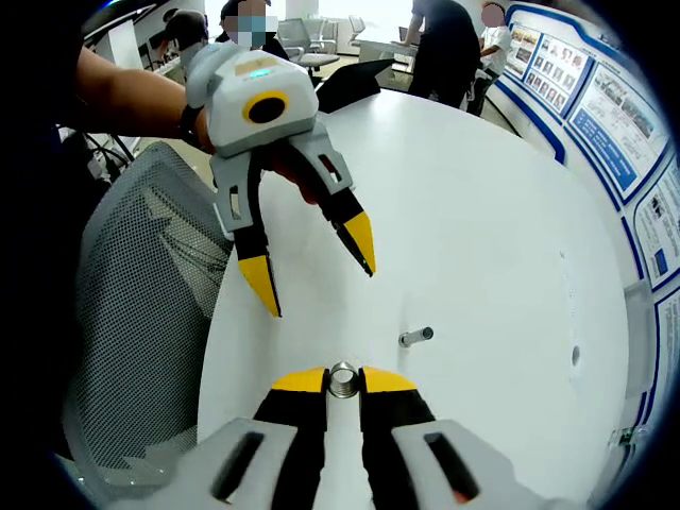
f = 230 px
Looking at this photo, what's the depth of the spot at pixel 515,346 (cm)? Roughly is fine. Maybe 23 centimeters.
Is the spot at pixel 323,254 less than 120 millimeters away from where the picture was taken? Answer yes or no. No
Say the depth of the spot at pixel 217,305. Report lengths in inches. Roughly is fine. Around 9 inches.
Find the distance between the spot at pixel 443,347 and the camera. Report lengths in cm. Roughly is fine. Close to 23 centimeters.
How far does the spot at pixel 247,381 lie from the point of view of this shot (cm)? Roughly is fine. Maybe 20 centimeters.
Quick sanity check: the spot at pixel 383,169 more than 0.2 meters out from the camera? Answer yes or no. Yes
